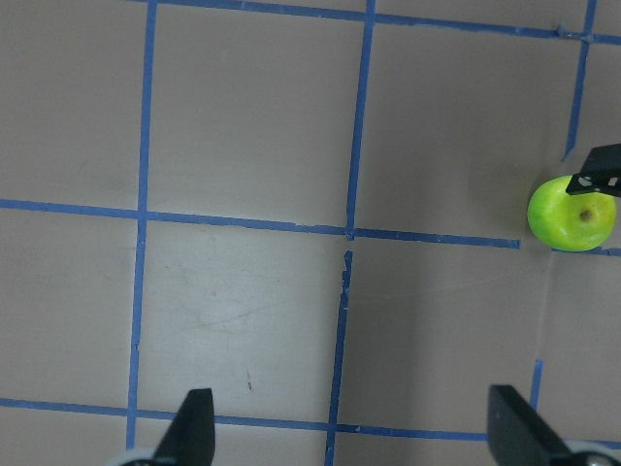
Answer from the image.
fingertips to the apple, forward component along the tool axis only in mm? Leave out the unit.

305

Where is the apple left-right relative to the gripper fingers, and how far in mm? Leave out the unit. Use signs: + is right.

253

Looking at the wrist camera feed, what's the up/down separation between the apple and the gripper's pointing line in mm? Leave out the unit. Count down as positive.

-36

